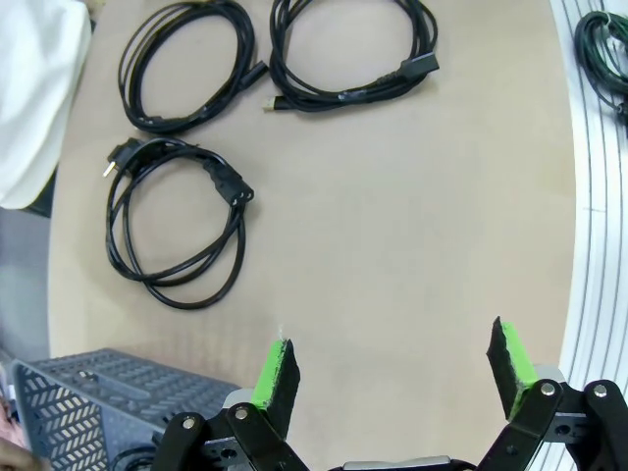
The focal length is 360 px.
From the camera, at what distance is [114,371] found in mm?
288

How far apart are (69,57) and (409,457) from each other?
0.629 meters

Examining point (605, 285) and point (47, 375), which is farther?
point (605, 285)

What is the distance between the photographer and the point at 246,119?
0.328 m

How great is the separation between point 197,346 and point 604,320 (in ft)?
1.702

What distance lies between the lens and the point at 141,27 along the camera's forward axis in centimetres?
36.4

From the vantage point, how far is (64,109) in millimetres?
375

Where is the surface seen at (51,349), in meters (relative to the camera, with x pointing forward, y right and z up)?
(0.381, -0.366, -0.150)

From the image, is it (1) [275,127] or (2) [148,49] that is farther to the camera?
(2) [148,49]

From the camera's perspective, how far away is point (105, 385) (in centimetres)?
26.1

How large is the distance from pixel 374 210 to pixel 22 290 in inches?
92.25

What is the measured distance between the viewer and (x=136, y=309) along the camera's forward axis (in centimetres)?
34.7

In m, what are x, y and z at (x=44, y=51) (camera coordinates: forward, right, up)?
(0.323, -0.361, 0.252)

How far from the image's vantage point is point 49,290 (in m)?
0.382

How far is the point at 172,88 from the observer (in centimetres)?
34.8

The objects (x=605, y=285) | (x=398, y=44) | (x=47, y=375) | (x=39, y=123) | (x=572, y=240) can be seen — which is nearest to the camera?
(x=47, y=375)

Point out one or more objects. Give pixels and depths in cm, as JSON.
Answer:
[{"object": "plug-ended coil", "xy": [235, 188], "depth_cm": 28.7}]

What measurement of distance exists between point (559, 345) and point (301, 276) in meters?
0.250
